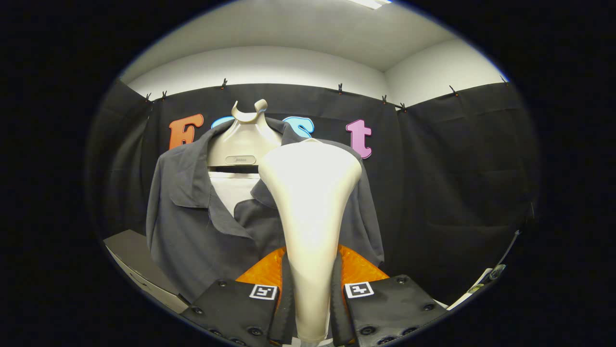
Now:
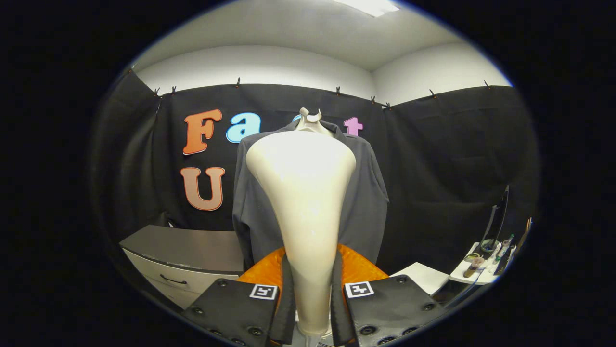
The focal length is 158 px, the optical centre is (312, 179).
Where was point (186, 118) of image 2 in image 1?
[171, 124]
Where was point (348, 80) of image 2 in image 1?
[355, 79]
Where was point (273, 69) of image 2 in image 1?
[270, 69]
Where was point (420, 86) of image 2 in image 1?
[439, 83]
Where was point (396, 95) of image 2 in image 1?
[412, 94]
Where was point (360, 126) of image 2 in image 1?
[367, 131]
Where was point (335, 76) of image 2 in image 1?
[340, 75]
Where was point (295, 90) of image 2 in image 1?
[289, 89]
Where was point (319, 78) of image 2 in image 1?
[322, 78]
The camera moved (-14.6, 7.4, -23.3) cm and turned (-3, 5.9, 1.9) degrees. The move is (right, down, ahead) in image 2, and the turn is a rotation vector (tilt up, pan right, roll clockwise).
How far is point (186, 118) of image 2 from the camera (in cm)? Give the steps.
In image 1: (171, 124)
Lens distortion: too large to triangulate
Depth ≈ 81.4 cm
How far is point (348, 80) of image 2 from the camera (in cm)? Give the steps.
In image 1: (355, 79)
Lens distortion: too large to triangulate
Depth ≈ 162.7 cm
